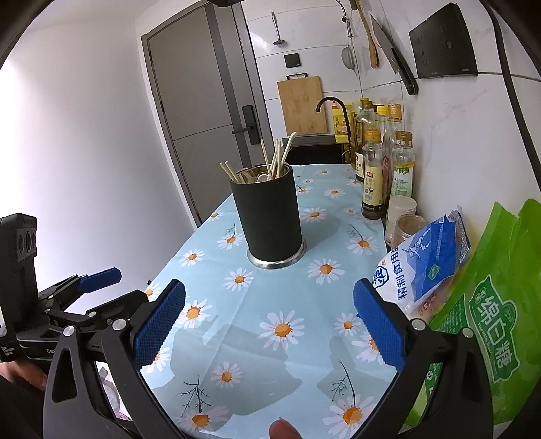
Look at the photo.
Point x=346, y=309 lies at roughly 10.6 in from the camera.
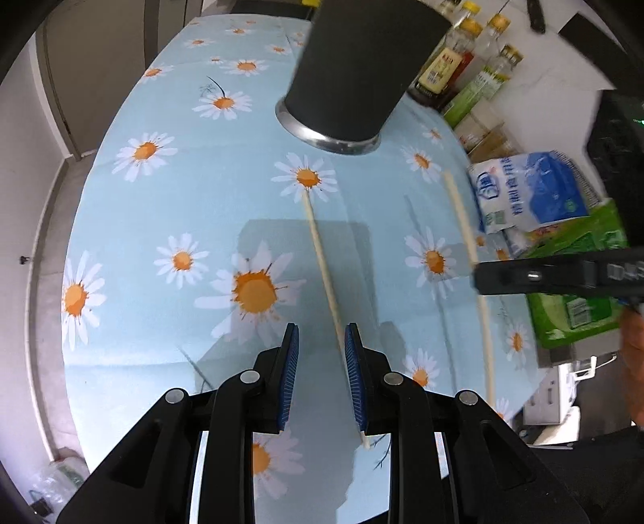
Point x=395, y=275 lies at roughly 7.5 in from the camera.
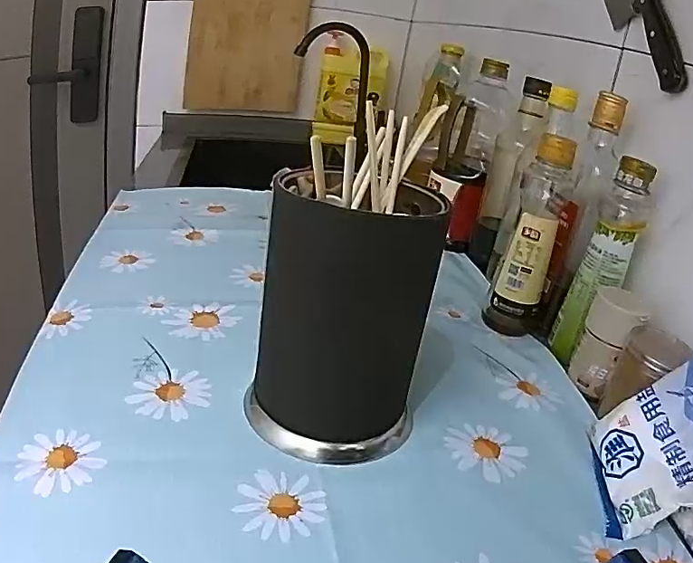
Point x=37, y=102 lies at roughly 45.5 in from the camera.
